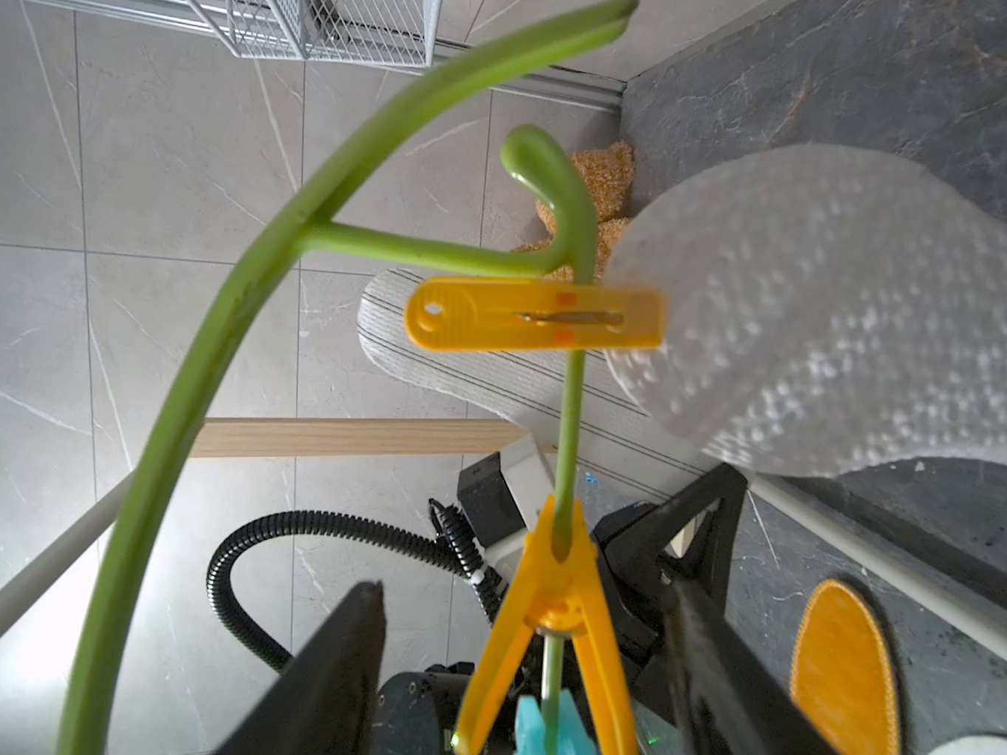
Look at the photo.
If a scanner bar swept this photo starting at its right side, which would it pass over later, the yellow clip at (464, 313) or the dimpled insole?
A: the yellow clip B: the dimpled insole
Answer: A
To slide the dimpled insole away from the centre of the photo, which side of it should I push, left or right?
A: right B: left
Answer: B
